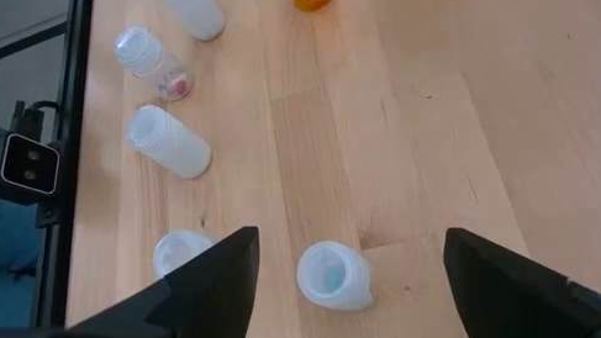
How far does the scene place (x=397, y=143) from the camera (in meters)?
0.272

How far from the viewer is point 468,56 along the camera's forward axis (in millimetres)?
278

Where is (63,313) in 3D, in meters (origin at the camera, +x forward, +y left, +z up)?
(0.319, 0.186, -0.114)

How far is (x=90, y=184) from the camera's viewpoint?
35.4 cm

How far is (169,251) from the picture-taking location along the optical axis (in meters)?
0.232

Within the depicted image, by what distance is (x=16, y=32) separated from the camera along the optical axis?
80.18 inches

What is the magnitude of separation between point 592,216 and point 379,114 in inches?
5.69

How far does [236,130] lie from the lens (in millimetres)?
321

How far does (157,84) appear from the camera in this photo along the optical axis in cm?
33.6

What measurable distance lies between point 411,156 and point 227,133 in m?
0.145

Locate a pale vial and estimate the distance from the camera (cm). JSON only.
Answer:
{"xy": [336, 275], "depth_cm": 19.8}

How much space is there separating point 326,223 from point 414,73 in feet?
0.412

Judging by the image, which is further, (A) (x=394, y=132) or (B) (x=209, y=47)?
(B) (x=209, y=47)

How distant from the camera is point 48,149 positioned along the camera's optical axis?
0.348 m

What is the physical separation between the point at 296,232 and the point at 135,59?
0.177 meters

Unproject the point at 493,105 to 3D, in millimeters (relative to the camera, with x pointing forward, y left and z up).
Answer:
(260, -128, 42)

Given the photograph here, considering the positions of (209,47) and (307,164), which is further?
(209,47)

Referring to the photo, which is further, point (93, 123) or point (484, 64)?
point (93, 123)
